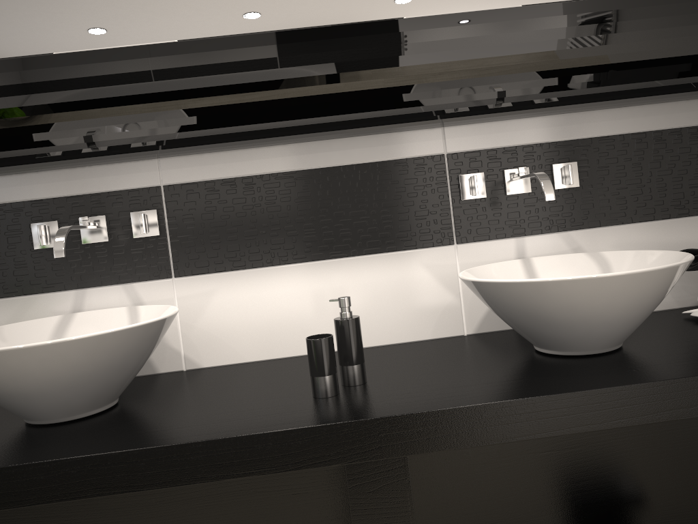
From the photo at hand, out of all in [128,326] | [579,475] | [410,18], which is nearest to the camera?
[128,326]

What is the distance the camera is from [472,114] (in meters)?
1.73

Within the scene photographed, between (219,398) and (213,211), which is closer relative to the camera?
(219,398)

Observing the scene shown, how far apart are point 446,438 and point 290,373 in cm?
56

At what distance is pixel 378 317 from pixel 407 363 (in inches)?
10.8

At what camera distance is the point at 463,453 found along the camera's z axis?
167cm

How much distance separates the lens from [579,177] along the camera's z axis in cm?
186

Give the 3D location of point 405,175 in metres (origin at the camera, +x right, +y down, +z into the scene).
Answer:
(0.17, -0.20, 1.83)

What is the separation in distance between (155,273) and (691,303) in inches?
65.0

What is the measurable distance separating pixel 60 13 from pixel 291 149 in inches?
27.3

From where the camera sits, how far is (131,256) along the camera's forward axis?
180 cm

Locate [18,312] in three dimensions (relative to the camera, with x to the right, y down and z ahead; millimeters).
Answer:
(-977, 209, 1787)

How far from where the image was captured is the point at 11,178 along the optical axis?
1.77 meters

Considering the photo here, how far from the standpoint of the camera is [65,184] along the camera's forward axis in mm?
1784

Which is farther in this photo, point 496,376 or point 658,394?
point 496,376

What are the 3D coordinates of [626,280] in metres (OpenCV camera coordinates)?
(0.58, 0.08, 1.28)

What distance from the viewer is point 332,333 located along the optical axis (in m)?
1.83

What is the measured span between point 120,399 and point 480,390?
2.99ft

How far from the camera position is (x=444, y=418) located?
119 centimetres

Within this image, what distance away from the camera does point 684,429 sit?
1.70 metres

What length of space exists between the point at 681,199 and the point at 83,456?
70.2 inches

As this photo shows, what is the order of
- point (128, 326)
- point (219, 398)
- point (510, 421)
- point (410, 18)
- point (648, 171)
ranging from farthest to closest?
point (648, 171) > point (410, 18) > point (219, 398) > point (128, 326) > point (510, 421)
